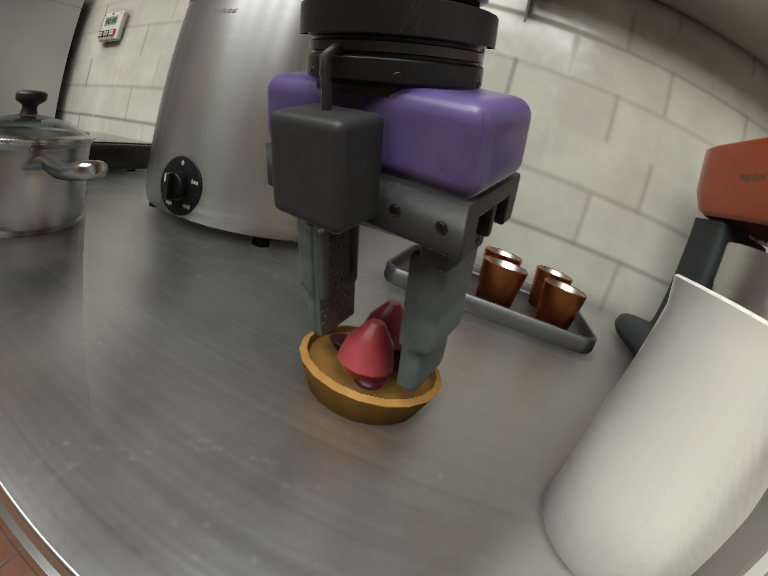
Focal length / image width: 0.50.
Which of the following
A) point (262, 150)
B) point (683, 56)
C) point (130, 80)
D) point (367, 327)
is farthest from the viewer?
point (130, 80)

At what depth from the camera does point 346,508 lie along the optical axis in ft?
0.464

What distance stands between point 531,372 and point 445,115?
0.278 meters

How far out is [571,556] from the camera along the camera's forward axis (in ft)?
0.419

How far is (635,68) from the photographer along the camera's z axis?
52.6 centimetres

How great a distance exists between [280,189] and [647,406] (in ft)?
0.520

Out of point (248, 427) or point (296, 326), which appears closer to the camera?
point (248, 427)

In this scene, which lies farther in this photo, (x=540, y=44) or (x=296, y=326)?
(x=540, y=44)

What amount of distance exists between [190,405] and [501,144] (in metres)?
0.177

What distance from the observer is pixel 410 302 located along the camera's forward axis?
154mm

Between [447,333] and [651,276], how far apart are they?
0.658 meters

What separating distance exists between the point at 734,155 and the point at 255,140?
2.053ft

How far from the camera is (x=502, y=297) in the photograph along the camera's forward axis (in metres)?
0.430

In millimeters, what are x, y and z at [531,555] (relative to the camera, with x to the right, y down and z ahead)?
(66, 119, 133)

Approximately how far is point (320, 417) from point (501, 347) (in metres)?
0.219

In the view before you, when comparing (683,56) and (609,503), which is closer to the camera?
(609,503)

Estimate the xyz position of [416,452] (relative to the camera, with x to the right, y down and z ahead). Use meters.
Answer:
(0.017, 0.086, 0.187)

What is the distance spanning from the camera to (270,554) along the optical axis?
0.361ft

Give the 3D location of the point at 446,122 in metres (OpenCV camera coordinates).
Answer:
(0.017, -0.046, 0.098)

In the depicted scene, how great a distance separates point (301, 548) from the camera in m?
0.117

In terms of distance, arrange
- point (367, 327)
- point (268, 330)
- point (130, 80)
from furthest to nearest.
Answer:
point (130, 80) → point (268, 330) → point (367, 327)

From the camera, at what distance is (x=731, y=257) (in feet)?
0.973

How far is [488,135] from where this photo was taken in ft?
0.319
